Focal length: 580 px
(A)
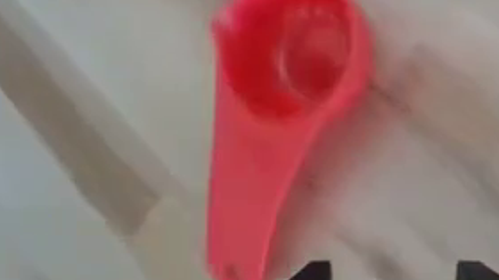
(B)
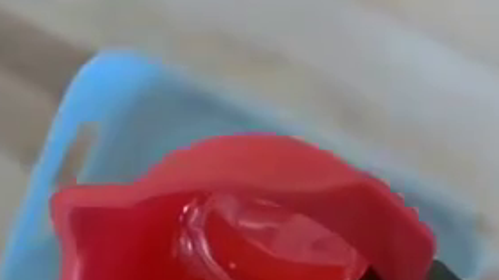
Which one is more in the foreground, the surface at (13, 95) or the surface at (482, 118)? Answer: surface at (482, 118)
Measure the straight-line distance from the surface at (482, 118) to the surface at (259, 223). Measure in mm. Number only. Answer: 214
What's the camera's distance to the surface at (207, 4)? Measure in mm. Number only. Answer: 345
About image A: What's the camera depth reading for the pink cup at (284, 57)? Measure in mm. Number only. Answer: 244
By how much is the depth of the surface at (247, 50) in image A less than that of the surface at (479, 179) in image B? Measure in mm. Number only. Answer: 51
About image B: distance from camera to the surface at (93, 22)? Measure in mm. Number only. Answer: 366
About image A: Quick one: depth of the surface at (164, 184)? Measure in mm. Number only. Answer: 287
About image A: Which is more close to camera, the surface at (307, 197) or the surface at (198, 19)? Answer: surface at (307, 197)
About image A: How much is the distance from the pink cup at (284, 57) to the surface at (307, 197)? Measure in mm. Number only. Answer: 58
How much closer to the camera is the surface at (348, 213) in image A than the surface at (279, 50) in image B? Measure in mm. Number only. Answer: 99
